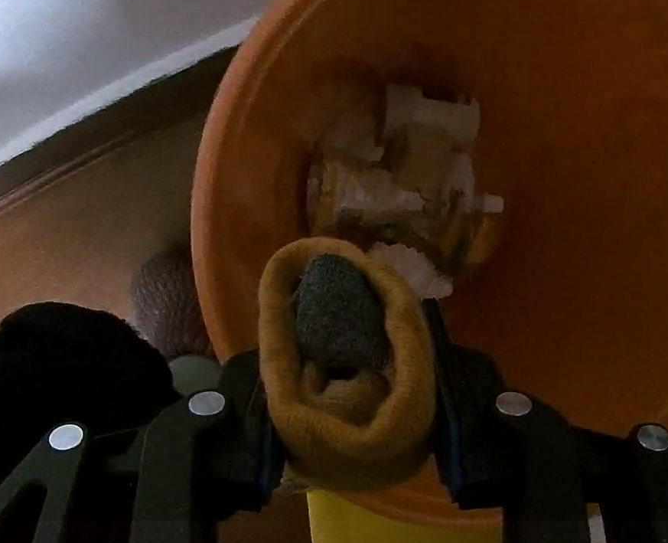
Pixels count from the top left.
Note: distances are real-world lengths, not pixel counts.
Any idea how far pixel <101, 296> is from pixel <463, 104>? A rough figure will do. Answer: 36 cm
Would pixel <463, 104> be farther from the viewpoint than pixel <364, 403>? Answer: yep
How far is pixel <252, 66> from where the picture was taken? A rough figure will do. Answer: 13 cm
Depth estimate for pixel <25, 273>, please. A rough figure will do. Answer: 40 cm
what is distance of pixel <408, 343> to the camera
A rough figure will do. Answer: 8 cm
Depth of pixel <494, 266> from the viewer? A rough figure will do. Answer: 36 cm
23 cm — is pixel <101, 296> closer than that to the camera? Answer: nope
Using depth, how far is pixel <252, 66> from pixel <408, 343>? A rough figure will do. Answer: 9 cm
